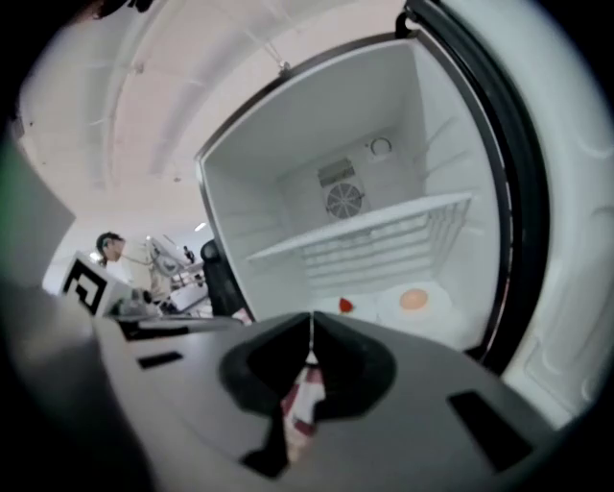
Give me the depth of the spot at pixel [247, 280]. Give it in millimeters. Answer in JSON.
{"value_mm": 249}

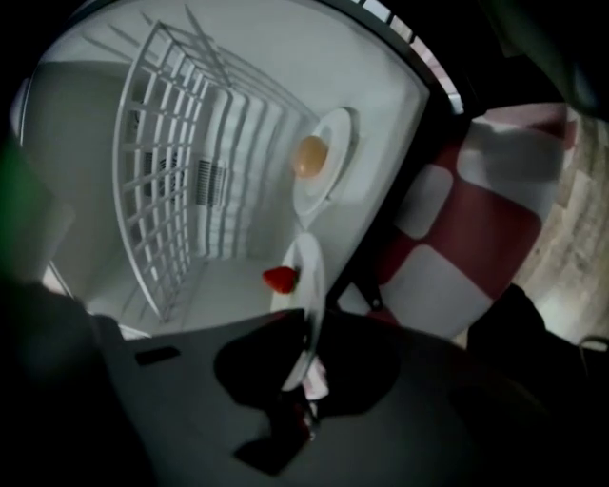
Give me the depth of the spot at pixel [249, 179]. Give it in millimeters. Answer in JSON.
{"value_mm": 251}

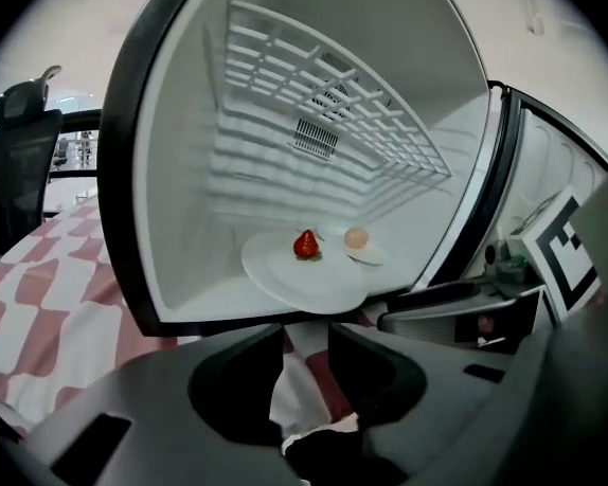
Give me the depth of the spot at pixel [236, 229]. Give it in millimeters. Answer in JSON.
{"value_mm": 230}

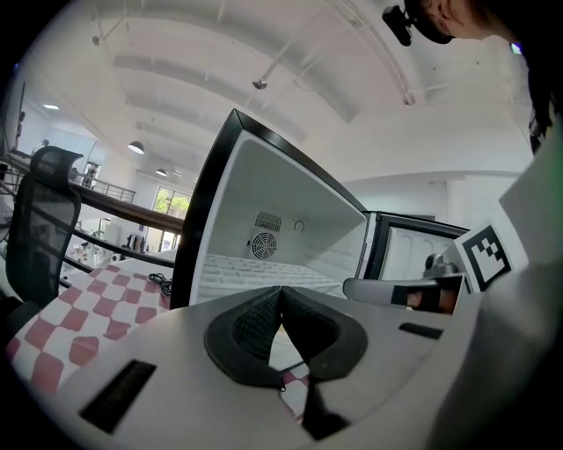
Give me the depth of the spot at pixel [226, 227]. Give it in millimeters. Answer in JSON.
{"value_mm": 332}

